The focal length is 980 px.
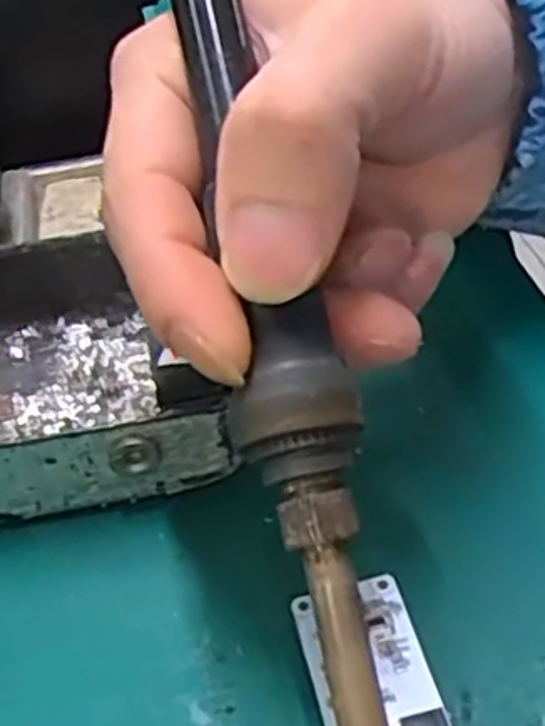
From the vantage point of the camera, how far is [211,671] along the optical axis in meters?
0.198

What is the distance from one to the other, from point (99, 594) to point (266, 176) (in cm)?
10.8

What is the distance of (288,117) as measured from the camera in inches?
5.81

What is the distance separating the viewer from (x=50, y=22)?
12.58 inches

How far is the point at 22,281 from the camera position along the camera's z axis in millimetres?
274

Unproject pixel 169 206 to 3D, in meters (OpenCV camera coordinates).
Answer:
(-0.018, -0.027, 0.170)

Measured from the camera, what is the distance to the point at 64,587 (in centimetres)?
21.7

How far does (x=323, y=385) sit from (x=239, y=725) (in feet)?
0.238

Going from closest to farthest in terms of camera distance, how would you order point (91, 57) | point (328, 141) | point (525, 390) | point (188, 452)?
point (328, 141) < point (188, 452) < point (525, 390) < point (91, 57)

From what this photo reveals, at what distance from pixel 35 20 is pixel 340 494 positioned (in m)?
0.225

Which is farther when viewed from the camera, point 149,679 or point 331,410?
point 149,679

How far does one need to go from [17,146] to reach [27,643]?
206 mm

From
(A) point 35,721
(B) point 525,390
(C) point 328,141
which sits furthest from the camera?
(B) point 525,390

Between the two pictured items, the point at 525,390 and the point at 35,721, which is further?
the point at 525,390

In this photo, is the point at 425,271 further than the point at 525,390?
No

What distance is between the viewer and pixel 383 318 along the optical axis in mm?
175

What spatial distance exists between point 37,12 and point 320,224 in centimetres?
20.4

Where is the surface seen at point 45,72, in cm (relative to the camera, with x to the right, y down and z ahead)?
(-7.9, -10.1, 33.4)

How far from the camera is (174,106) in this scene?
7.10 inches

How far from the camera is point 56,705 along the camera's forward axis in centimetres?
19.7

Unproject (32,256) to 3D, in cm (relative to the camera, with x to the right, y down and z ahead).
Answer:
(-6.6, -3.0, 27.0)

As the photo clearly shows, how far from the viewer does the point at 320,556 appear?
0.523ft
